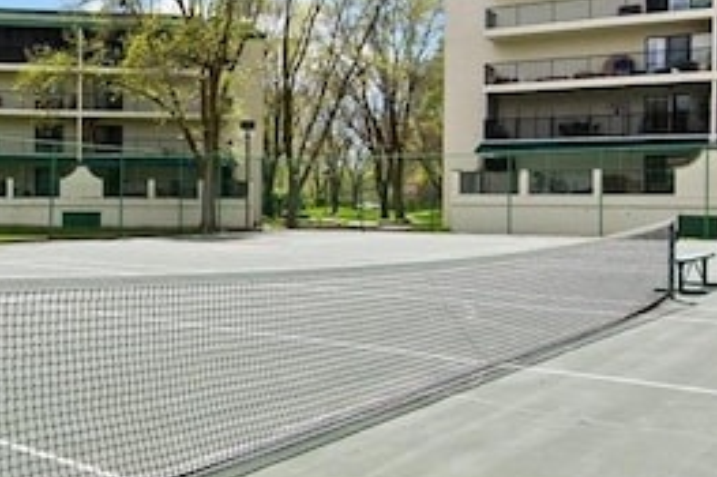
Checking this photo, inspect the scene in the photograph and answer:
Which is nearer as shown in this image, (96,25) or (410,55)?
(96,25)

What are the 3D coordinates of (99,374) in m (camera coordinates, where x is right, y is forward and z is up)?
(-2.35, 8.02, -1.24)

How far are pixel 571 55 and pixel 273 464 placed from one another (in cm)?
4798

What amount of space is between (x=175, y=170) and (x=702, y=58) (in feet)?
84.9

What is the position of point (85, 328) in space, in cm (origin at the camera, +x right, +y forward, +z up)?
(-338, 1092, -112)

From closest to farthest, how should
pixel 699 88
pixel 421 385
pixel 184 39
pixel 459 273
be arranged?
pixel 421 385
pixel 459 273
pixel 184 39
pixel 699 88

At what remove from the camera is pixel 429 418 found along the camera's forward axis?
717cm

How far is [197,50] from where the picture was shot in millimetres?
39935

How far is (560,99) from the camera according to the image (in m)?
51.4

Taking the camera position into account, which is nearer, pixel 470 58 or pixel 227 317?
pixel 227 317

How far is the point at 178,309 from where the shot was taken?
40.3 feet

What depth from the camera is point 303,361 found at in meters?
9.33

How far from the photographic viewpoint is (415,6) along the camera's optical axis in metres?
59.8

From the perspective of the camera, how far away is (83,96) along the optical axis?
5305cm

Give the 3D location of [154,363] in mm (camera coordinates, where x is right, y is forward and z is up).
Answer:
(-2039, 8879, -1250)

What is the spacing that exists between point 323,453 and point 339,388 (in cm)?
211

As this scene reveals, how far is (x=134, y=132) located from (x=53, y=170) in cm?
1890

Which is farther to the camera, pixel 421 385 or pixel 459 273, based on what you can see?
pixel 459 273

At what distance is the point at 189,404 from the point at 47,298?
7.10 m

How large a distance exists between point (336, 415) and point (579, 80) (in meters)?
44.4

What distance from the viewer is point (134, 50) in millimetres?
39016

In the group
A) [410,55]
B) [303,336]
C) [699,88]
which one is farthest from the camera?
[410,55]

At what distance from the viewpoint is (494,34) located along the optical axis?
50.9 m
